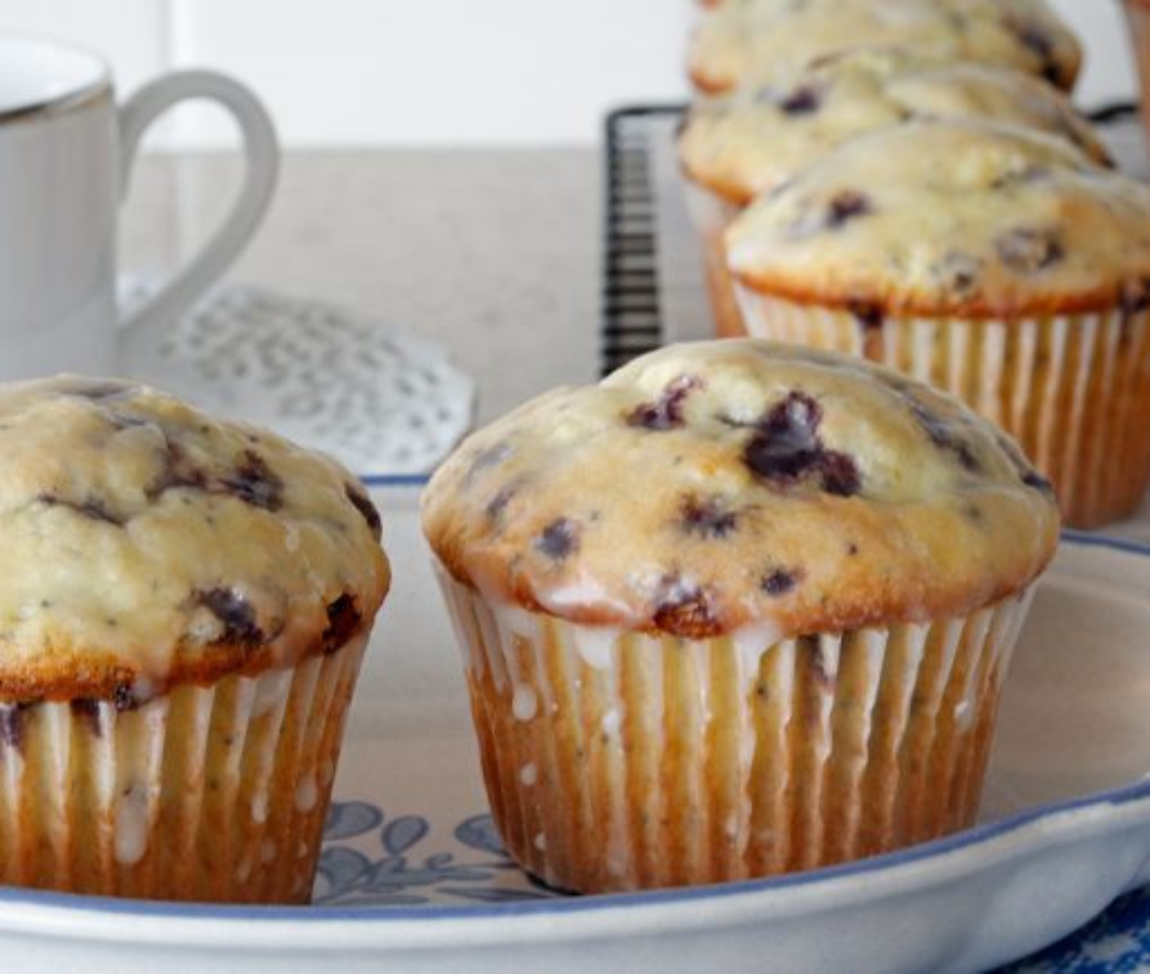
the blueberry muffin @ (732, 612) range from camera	45 cm
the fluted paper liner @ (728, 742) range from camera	47 cm
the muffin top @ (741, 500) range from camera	46 cm
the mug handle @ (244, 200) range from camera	68 cm
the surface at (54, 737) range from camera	43 cm
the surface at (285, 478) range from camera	46 cm
